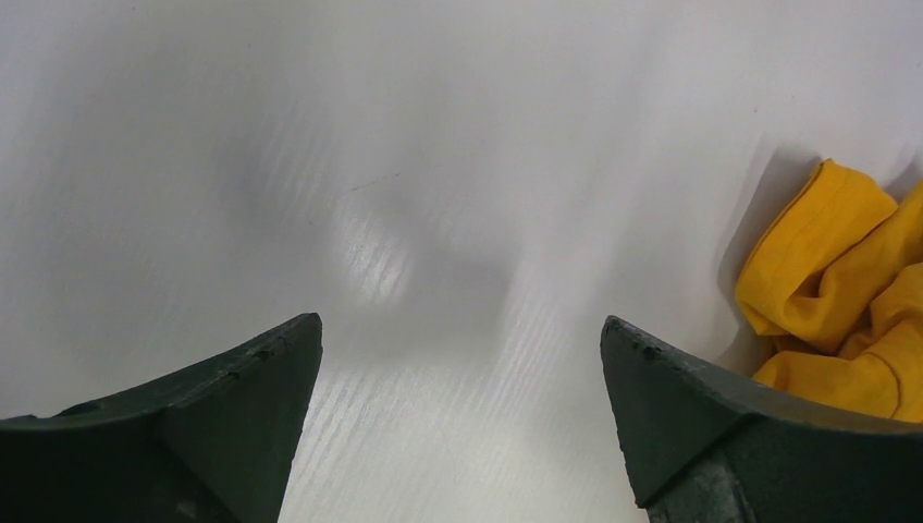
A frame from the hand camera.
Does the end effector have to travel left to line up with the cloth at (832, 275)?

no

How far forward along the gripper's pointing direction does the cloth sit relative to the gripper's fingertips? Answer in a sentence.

The along-axis distance from the fingertips to the cloth works out to 76 millimetres.

